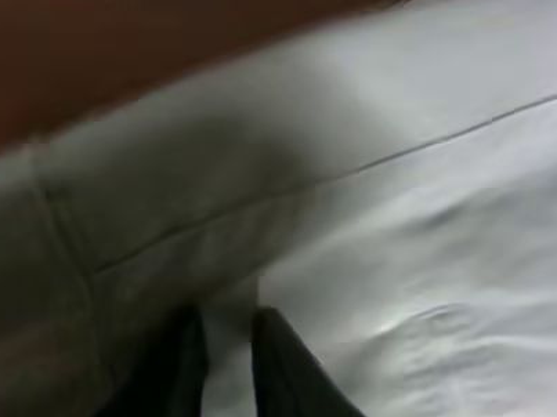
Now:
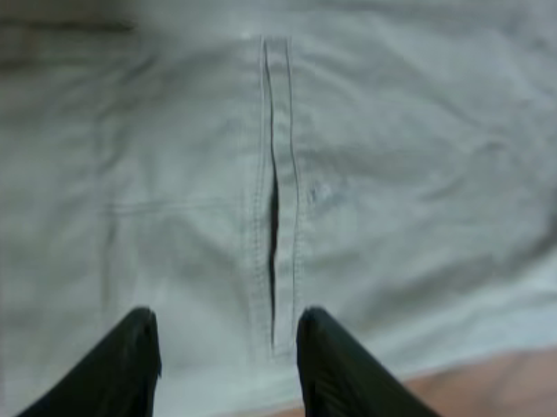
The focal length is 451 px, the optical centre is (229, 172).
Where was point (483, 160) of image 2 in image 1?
out of view
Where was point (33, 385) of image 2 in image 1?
out of view
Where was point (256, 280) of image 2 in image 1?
out of view
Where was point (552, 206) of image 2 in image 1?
out of view
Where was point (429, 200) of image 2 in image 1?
out of view
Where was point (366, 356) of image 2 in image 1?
on the gripper
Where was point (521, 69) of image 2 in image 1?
out of view
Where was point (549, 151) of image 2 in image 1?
out of view
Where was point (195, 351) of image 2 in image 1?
out of view
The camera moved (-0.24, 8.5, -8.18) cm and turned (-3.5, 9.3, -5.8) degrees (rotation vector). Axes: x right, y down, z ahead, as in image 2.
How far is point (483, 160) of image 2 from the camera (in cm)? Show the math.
Match in image 1: out of view, so can't triangulate
Estimated depth ≈ 28.4 cm
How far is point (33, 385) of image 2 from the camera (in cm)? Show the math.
Match in image 1: out of view, so can't triangulate
Estimated depth ≈ 17.8 cm
